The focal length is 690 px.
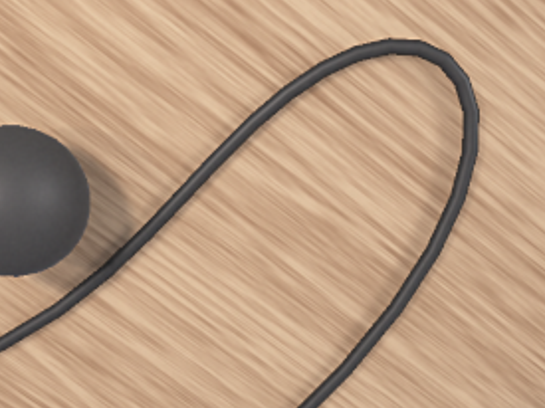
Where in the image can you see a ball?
(10, 201)

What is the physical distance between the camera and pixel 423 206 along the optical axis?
0.944 ft

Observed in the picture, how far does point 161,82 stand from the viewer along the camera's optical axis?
0.28m

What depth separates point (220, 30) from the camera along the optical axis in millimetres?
272

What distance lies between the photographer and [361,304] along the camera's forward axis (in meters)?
0.30

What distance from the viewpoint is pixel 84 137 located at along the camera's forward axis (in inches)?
11.04

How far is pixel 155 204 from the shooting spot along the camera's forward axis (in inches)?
11.28

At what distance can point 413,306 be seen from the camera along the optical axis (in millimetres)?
297

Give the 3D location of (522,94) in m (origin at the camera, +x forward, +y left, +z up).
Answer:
(0.279, -0.097, 0.042)

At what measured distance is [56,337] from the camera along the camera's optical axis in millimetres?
299
